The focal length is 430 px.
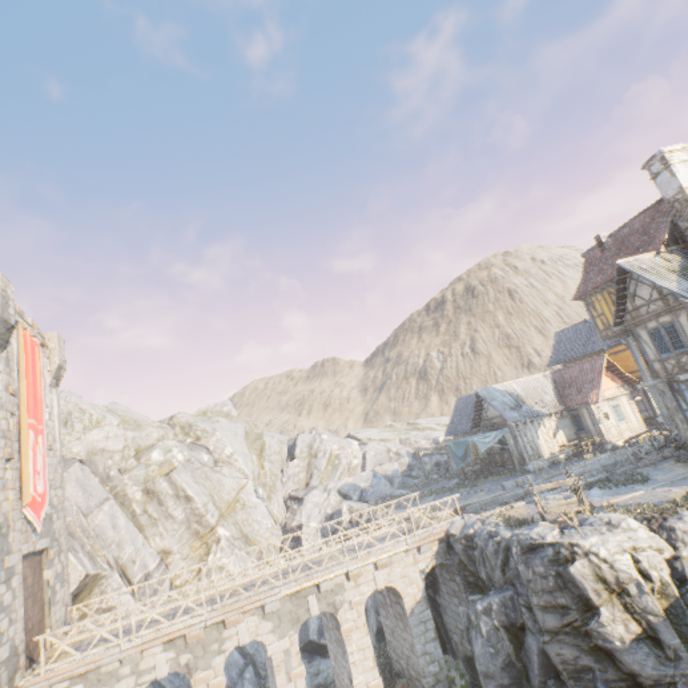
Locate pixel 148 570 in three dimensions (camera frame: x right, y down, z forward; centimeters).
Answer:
(-1256, 1434, 2795)

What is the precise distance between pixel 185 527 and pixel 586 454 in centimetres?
2900

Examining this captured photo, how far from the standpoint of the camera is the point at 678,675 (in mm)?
12589

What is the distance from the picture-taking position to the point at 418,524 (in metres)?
22.3

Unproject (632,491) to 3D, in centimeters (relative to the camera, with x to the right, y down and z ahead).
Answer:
(1243, 630, 1945)

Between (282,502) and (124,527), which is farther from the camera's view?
(282,502)

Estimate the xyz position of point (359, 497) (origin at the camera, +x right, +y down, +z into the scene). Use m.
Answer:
(1.27, 12.91, 37.52)

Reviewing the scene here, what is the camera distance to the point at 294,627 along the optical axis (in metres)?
18.4

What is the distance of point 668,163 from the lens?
70.0ft

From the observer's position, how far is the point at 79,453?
98.8ft

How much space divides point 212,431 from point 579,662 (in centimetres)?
3244

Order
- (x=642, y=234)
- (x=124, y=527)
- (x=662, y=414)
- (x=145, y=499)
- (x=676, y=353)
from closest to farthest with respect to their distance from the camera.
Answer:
(x=676, y=353) → (x=642, y=234) → (x=662, y=414) → (x=124, y=527) → (x=145, y=499)

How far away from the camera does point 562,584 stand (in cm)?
1468

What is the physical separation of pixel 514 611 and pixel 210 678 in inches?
459

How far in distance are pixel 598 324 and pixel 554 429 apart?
9.87 meters

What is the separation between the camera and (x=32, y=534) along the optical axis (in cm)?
1789

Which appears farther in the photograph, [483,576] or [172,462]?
[172,462]

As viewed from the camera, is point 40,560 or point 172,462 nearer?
point 40,560

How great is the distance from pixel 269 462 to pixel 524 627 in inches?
1144

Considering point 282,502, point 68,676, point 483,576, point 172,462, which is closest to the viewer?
point 68,676

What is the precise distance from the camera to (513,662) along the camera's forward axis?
55.1ft

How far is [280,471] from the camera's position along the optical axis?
41.9 meters

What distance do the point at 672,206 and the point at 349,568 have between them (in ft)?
77.8
